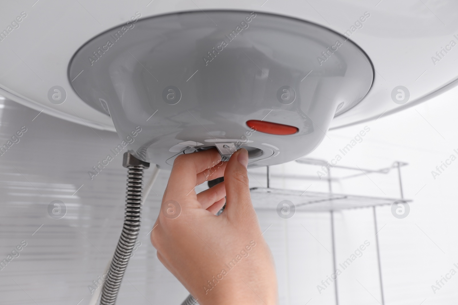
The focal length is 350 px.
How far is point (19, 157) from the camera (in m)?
0.40
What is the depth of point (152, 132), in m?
0.24
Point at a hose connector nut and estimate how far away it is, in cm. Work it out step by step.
Location: (132, 161)
Opposite edges: (122, 158), (148, 166)
Size in pixels = √((148 - 122)² + (166 - 158)²) = 27 px
Real size ≈ 2.8 cm
Depth = focal length · real size / size in pixels = 350 · 2.8 / 27 = 36.3 cm
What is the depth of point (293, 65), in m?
0.21
